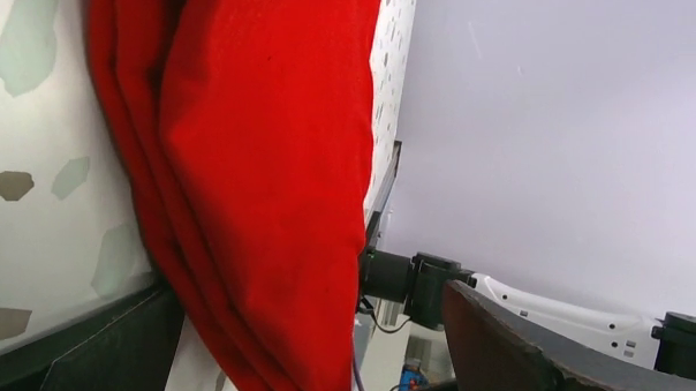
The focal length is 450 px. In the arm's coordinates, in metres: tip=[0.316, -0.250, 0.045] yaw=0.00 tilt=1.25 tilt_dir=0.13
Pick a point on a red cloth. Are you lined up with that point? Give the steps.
Red cloth: at (231, 39)
Spot straight below the gripper: (190, 255)
Error right in the image ≈ 0.013 m
Error up in the image ≈ 0.074 m
Image right, in the arm's axes = (cos(yaw), sin(yaw)) = (cos(0.00), sin(0.00)) = (1.000, 0.000)
Image up, in the arm's axes = (-sin(yaw), cos(yaw)) = (0.000, 1.000)
Move = error right · image right + error up · image up = 0.013 · (1.000, 0.000) + 0.074 · (0.000, 1.000) = (0.013, 0.074) m
Goal = tip + move = (0.316, -0.250) + (0.013, 0.074) = (0.329, -0.176) m
Distance to move = √(0.013² + 0.074²) = 0.075 m
Lined up (within 0.02 m)? 0.075 ≥ 0.02, so no
